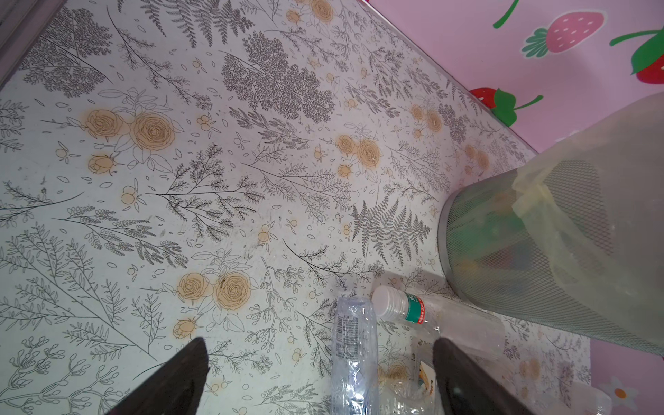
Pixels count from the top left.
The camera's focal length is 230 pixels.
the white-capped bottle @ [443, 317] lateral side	right
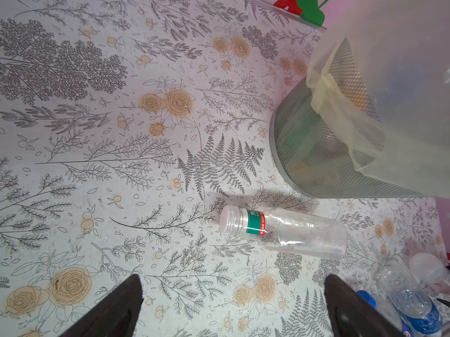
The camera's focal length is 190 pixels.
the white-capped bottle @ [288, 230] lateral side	right
